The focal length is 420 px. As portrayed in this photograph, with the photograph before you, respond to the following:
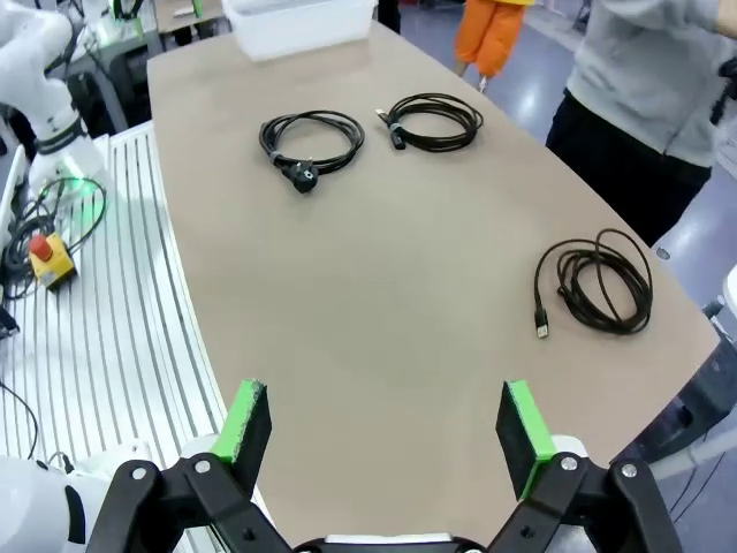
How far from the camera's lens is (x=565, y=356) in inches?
16.77

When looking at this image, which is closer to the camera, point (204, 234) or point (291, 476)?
point (291, 476)

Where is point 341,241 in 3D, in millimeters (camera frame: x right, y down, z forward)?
(-36, -54, 512)

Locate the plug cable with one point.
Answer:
(312,139)

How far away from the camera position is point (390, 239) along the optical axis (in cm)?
51.6

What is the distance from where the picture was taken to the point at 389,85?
74.0cm

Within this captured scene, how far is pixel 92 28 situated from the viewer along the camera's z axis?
1335mm

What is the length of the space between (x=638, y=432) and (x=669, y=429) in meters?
1.114

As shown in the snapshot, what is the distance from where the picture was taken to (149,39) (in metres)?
1.488

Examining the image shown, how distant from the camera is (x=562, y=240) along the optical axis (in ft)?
1.715

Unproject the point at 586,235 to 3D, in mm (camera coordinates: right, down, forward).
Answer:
(303, -70, 530)

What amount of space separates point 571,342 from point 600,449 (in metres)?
0.128

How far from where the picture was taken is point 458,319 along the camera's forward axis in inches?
17.80

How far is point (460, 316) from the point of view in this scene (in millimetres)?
455

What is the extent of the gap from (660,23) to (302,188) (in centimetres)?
62.4

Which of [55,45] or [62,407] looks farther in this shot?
[55,45]

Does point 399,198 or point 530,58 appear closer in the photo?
point 399,198

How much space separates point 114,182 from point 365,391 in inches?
30.94
